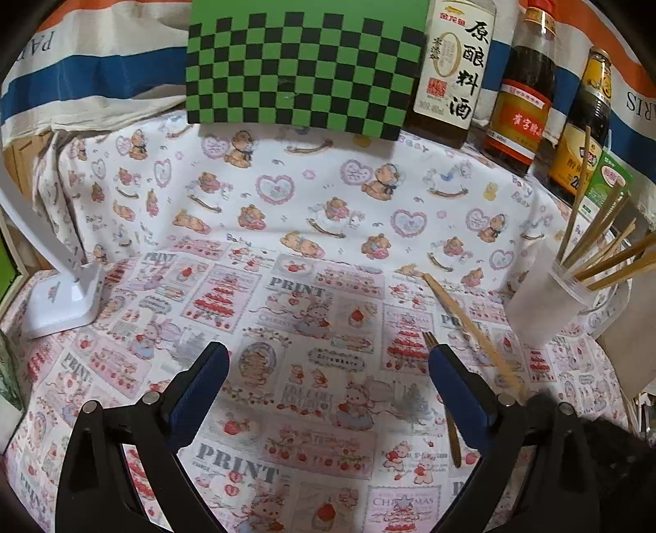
The distance from the camera to the point at column 314, row 82 is 13.9 cm.
Weighing the point at column 240, row 246 against the point at column 154, row 302 for camera distance, the nearer is the point at column 154, row 302.
The distance from the camera to the point at column 121, row 205 exceeds that to the point at column 358, row 409 by 8.5 cm.
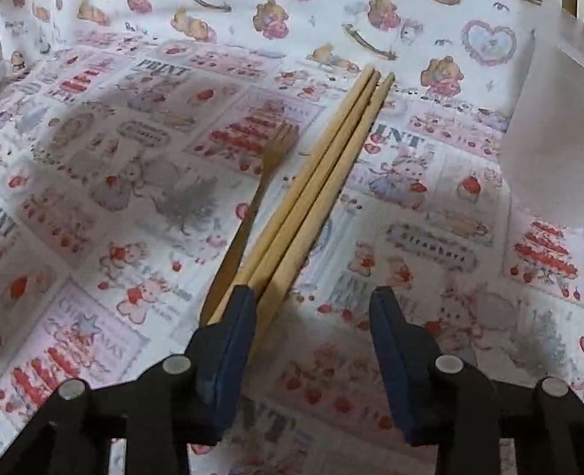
The distance from the camera to the point at column 178, row 323 is 13.8 cm.
Weighing the point at column 356, row 129 against the point at column 334, row 225 for camera distance, the nearer is the point at column 334, row 225.
The distance from the camera to the point at column 465, row 69 exceeds that to the point at column 114, row 276 by 5.5 cm.
